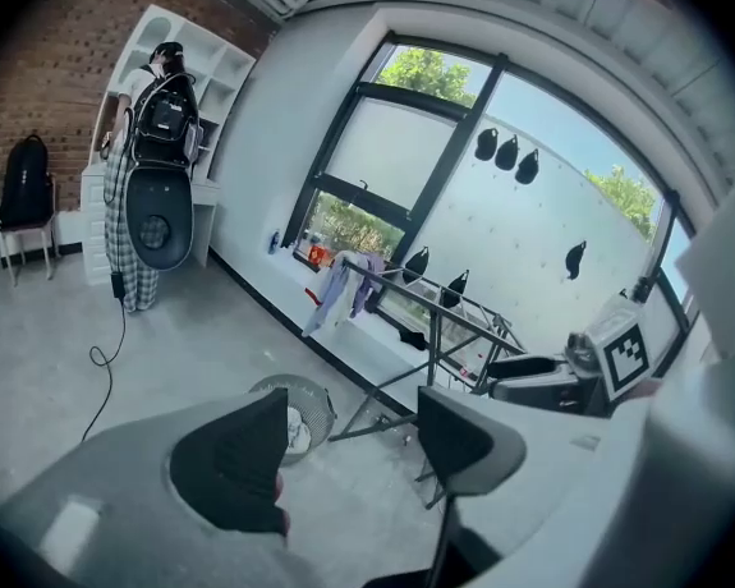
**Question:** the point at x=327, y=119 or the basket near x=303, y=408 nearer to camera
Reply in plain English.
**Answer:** Going with the basket near x=303, y=408.

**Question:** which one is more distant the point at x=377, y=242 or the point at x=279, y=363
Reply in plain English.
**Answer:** I think the point at x=377, y=242.

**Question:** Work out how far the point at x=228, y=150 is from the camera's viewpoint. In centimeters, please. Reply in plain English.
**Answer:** It's roughly 132.3 cm from the lens.

